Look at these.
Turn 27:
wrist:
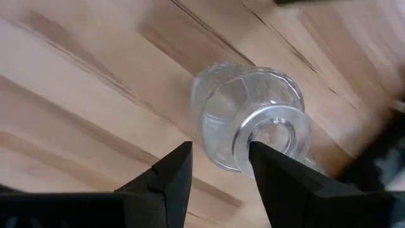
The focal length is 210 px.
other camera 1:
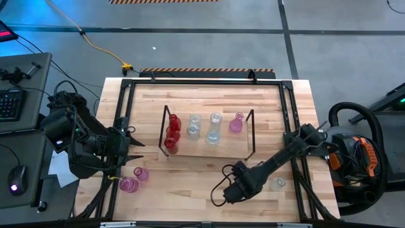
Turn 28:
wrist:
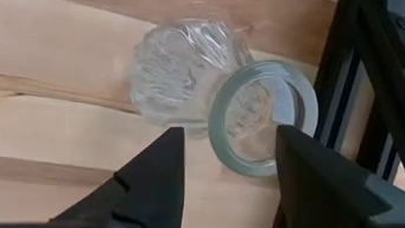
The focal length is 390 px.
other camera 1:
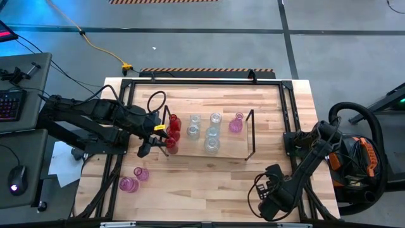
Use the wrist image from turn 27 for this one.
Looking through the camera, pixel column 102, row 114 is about 0.173 m away.
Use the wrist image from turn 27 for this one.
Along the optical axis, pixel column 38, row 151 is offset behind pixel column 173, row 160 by 0.092 m.
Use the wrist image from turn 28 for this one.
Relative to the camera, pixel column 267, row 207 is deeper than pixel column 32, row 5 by 0.087 m.
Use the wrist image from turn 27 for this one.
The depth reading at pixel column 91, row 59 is 0.155 m.
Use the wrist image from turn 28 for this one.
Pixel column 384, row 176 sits 0.278 m from the camera.
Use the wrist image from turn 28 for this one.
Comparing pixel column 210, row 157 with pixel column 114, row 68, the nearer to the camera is pixel column 114, row 68.
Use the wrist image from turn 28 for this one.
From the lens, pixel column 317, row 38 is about 0.252 m away.
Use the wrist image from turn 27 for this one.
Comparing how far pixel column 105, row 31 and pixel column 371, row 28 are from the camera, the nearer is pixel column 105, row 31.
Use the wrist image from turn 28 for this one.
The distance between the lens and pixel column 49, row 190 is 0.218 m.
